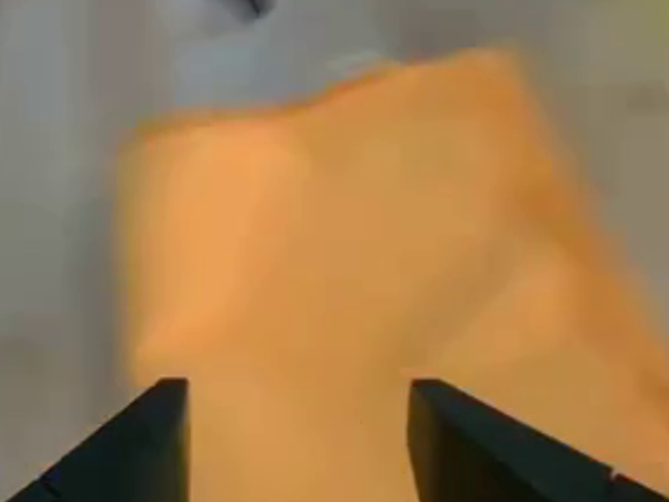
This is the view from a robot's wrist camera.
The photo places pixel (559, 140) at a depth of 28 cm.
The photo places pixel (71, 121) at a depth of 32 cm.
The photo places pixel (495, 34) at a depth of 32 cm.
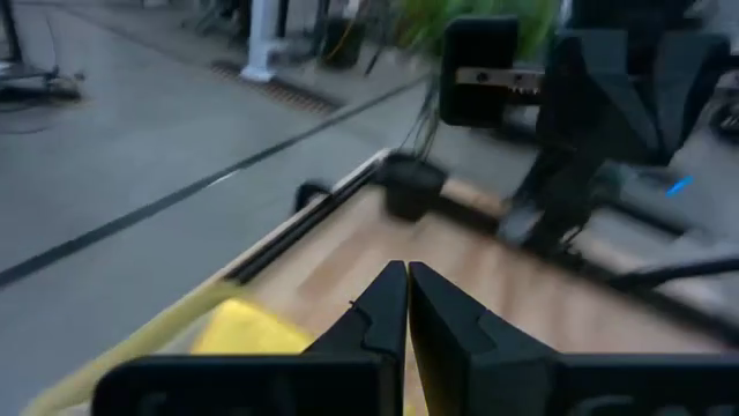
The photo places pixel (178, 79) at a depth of 321 cm.
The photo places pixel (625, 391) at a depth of 4 cm.
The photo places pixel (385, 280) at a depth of 9 cm.
